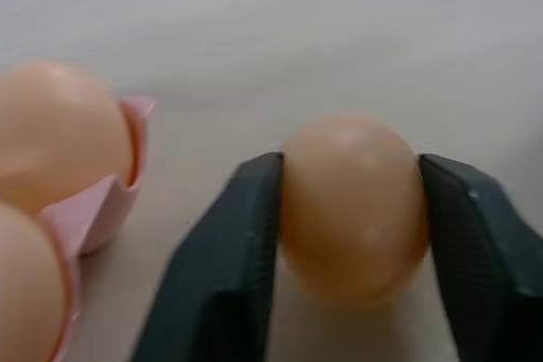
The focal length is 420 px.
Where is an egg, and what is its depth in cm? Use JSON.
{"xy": [355, 232], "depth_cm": 8.6}
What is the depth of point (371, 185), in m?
0.089
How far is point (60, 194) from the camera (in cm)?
9.5
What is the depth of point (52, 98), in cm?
9.9
